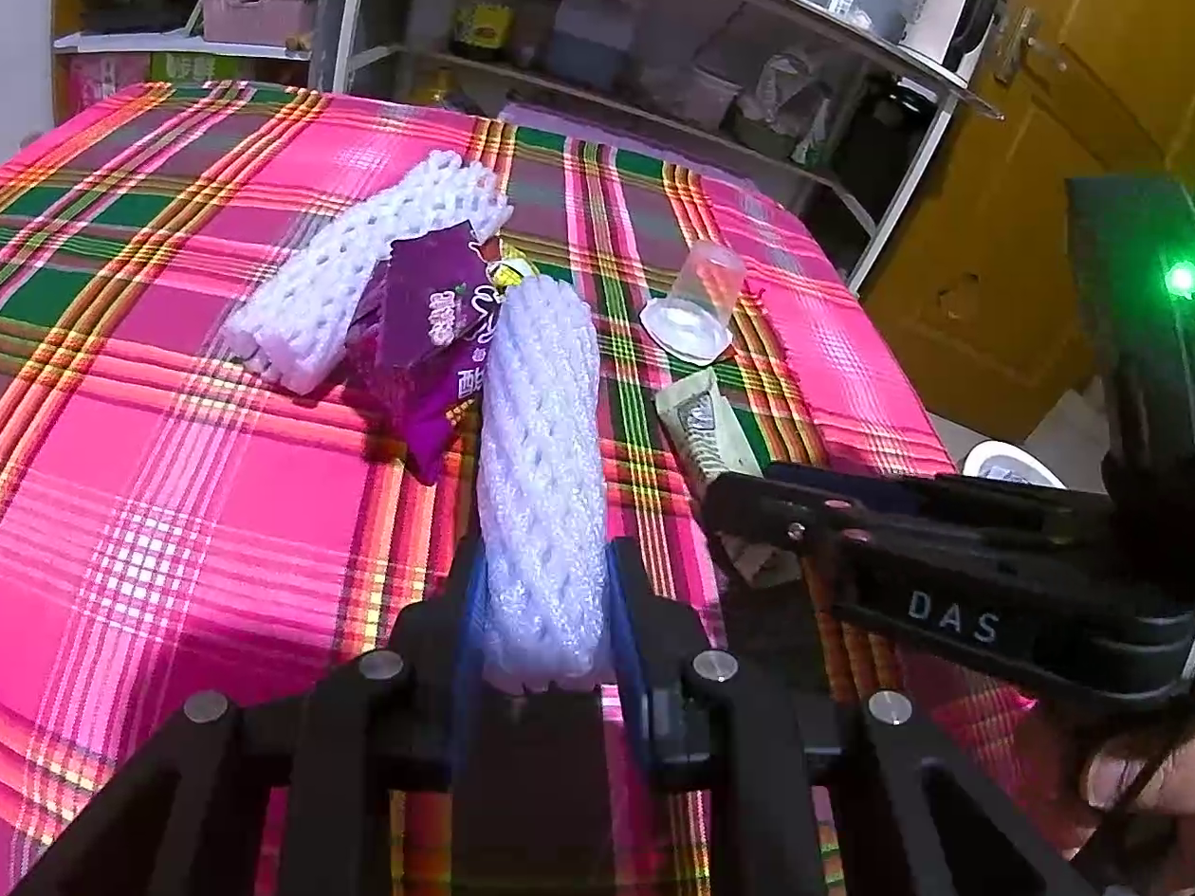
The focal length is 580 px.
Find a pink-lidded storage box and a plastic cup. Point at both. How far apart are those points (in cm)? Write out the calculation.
Pink-lidded storage box: pixel (238, 14), depth ≈ 70.9 cm
Plastic cup: pixel (687, 322), depth ≈ 25.4 cm
Difference in the image plane ≈ 84.4 cm
Depth difference = 70.9 − 25.4 = 45.5 cm
Total distance = √(difference in the image plane² + depth difference²) = √(84.4² + 45.5²) = 95.9 cm
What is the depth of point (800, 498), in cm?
14.7
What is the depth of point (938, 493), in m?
0.158
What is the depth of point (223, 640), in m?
0.115
